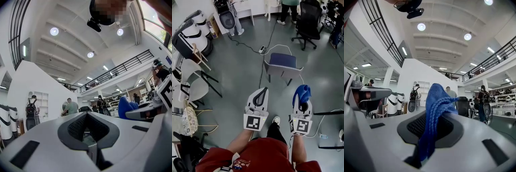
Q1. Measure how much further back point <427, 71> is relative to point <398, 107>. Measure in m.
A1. approx. 1.13 meters

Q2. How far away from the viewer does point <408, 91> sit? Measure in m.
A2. approx. 2.84 meters

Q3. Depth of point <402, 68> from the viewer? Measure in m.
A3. approx. 3.30 meters

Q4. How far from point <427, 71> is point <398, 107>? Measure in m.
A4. approx. 2.62 meters

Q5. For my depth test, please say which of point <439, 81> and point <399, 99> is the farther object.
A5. point <439, 81>

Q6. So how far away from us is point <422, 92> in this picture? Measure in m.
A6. approx. 2.84 meters

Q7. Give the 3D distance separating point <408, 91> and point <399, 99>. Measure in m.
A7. approx. 0.74 meters

